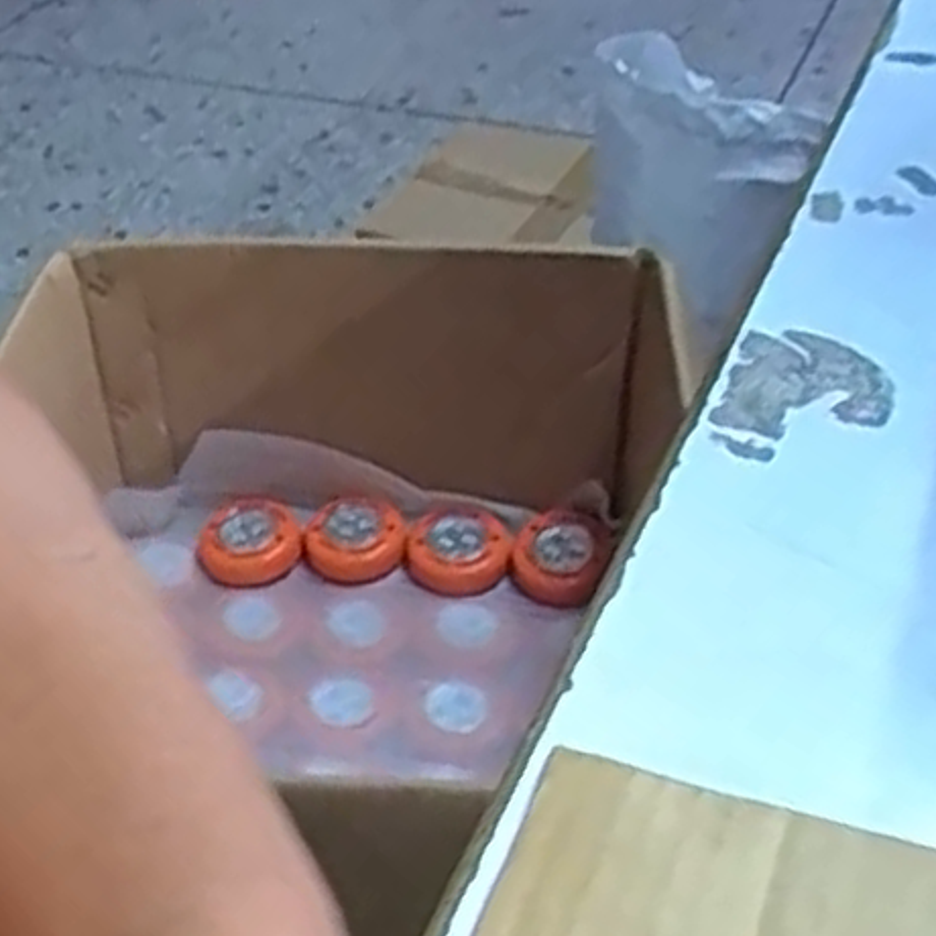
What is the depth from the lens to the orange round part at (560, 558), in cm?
93.2
